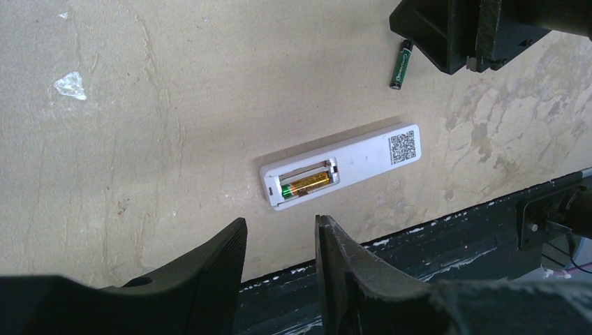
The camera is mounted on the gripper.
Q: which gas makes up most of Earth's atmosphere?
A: nitrogen
Q: Depth ordering question: the surface at (338, 107) in front of the surface at (565, 278) relative to the camera? Answer yes or no.
A: Yes
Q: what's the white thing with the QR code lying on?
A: a worn beige surface
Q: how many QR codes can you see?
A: There is one QR code.
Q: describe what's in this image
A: A white remote-like device with a QR code and an open battery compartment lies on a scuffed beige surface, with black gripper parts reaching in from the edges.
Q: Along the viewing direction, how far away is the surface at (575, 165)?
A: About 41.0cm from the camera.
